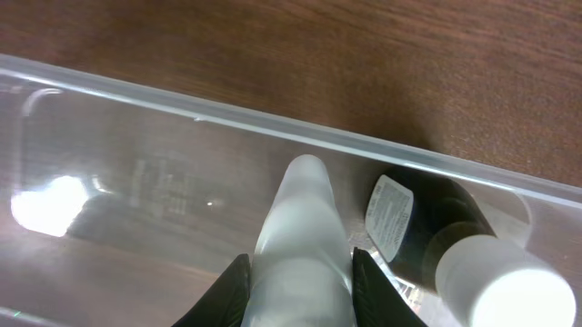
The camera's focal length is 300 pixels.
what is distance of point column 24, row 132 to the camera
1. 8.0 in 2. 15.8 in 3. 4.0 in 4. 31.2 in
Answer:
1. 8.0 in
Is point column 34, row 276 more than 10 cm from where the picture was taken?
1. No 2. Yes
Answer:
2. Yes
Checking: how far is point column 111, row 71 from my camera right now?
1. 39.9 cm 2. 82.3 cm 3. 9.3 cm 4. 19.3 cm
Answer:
4. 19.3 cm
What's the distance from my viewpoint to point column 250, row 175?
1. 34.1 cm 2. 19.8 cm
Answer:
2. 19.8 cm
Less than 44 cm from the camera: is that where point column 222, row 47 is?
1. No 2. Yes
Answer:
2. Yes
